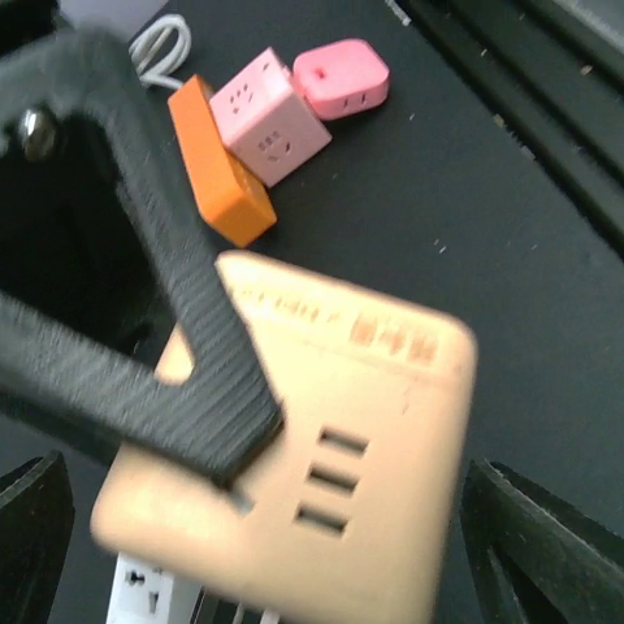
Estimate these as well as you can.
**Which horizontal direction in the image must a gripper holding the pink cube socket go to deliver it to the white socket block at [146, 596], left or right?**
Left.

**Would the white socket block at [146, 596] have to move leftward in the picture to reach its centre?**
No.

